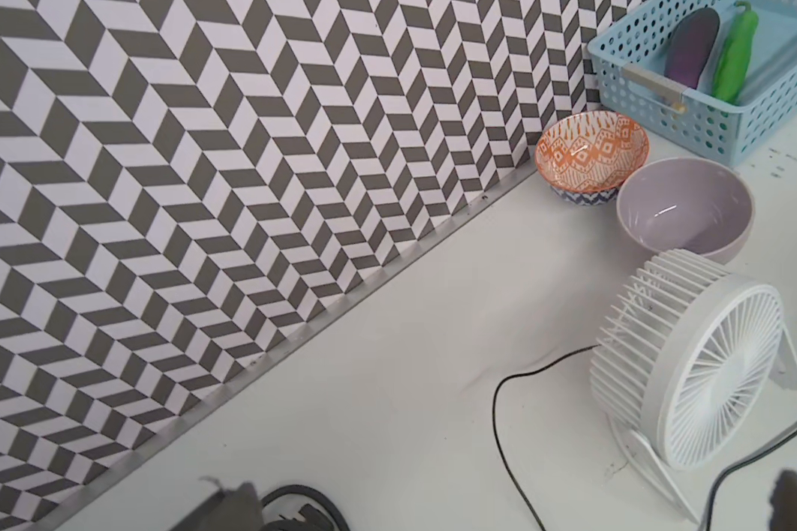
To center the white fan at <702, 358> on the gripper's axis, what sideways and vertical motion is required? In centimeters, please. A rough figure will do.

right: 15, down: 12

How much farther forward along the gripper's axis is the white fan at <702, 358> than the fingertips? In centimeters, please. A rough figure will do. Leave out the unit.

17

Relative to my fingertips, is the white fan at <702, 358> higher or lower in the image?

higher

